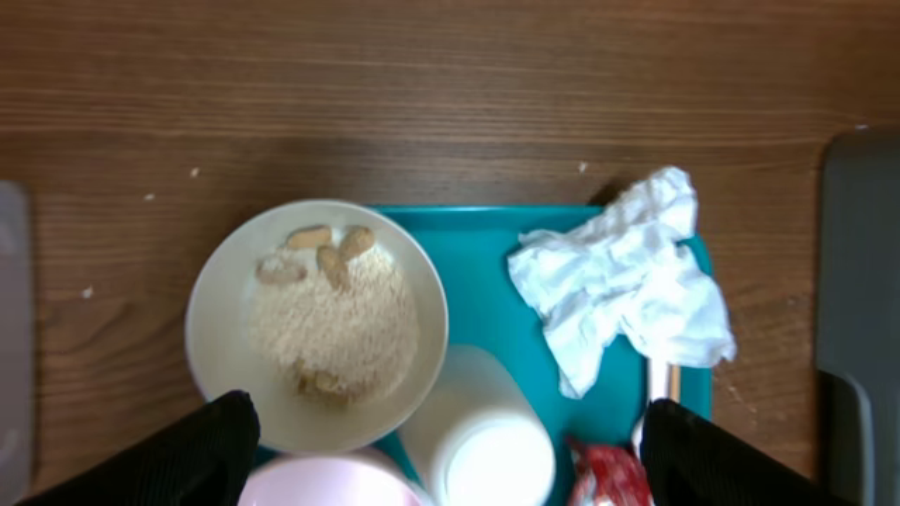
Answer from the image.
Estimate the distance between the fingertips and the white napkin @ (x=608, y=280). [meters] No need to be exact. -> My estimate: 0.19 meters.
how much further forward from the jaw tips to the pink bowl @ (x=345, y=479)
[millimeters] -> About 76 millimeters along the axis.
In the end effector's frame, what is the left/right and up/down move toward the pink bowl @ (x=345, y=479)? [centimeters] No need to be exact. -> You'd move 5 centimeters left and 12 centimeters down.
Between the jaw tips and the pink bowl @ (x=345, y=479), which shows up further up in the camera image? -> In the camera image, the jaw tips appear further up.
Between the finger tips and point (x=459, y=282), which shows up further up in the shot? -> Point (x=459, y=282) is further up in the shot.
